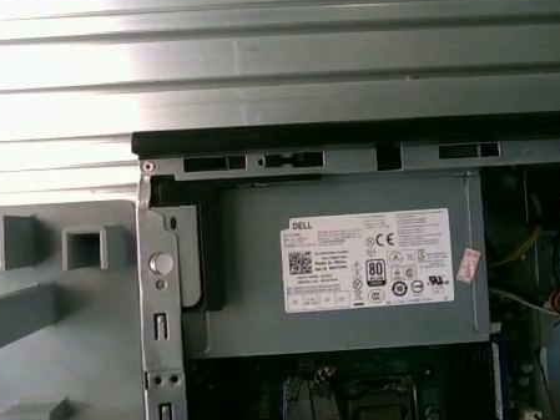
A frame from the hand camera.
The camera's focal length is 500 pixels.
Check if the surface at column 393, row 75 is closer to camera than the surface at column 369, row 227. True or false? false
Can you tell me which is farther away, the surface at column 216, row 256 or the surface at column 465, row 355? the surface at column 465, row 355
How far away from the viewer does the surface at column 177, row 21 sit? 38.2 cm
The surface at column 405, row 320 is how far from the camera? 22.4 cm
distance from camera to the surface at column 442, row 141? 21.6 cm
